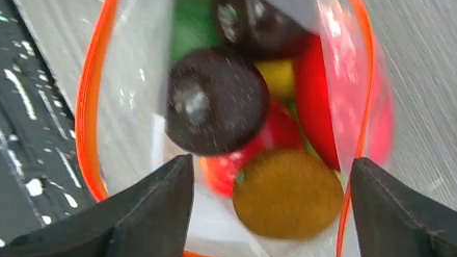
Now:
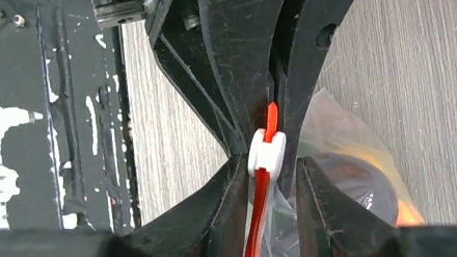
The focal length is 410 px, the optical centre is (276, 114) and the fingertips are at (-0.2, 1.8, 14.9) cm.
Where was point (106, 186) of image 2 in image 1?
[55, 144]
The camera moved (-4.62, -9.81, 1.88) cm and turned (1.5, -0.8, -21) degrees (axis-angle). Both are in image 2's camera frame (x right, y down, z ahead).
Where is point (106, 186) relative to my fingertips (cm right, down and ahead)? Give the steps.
Match in image 1: (55, 144)
Lens distortion: small
Without the rotation = (55, 144) rotated by (-1.5, 0.8, 21) degrees = (64, 75)
Shift in y = 75 - 186 = -111 px
Pixels from centre = 75 - 114 = -39 px
Depth = (focal length * move down - pixels from centre * move ahead) / shift = (410 * (-9.81) - (-39) * 1.88) / (-111) = (-4022.1 - (-73.32)) / (-111) = -3948.78 / (-111) = 35.6 cm
Right of the camera = (x - centre x) * depth / focal length = (106 - 276) * 35.6 / 410 = -14.8 cm
Down from the camera = (y - centre y) * depth / focal length = (186 - 114) * 35.6 / 410 = 6.3 cm
From the fingertips = (right, down, depth) - fingertips = (-14.8, 6.3, 35.6) - (-0.2, 1.8, 14.9) = (-14.6, 4.5, 20.7) cm
Between the fingers? no
